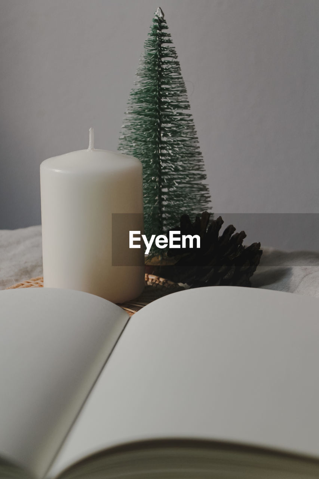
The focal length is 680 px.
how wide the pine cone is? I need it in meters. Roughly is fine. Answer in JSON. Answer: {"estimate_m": 0.05}
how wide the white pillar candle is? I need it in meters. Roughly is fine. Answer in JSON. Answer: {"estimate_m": 0.07}
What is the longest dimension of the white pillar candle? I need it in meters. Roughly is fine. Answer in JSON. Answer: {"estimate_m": 0.11}
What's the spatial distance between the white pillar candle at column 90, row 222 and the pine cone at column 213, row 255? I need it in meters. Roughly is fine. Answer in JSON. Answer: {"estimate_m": 0.10}
